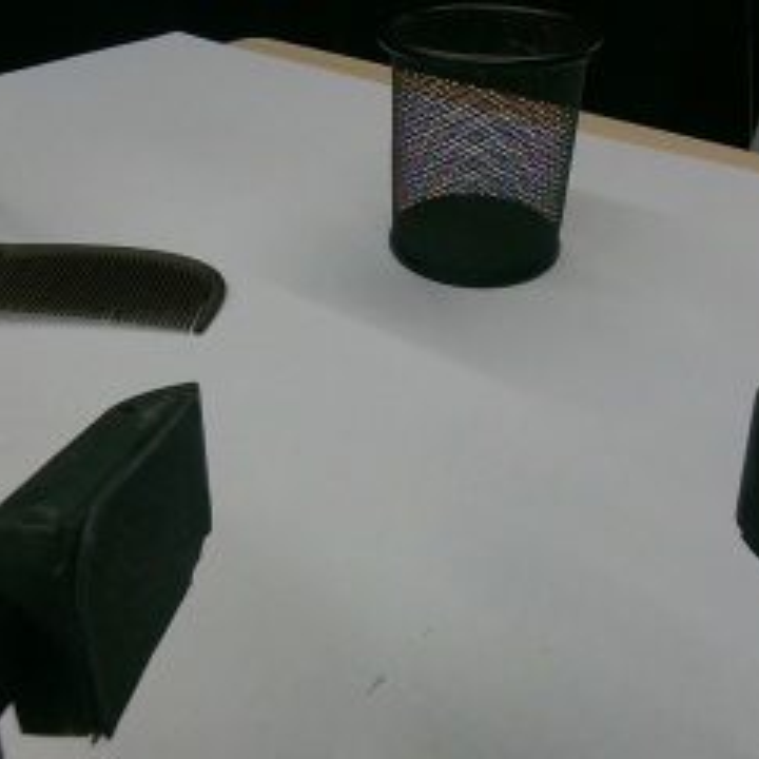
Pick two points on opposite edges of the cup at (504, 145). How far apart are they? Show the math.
Real size ≈ 7.4 cm
Edge pixels: (393, 145), (570, 145)
Size in pixels = 570 − 393 = 177 px
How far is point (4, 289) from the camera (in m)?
0.289
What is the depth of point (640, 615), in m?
0.189
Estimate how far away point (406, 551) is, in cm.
20.3
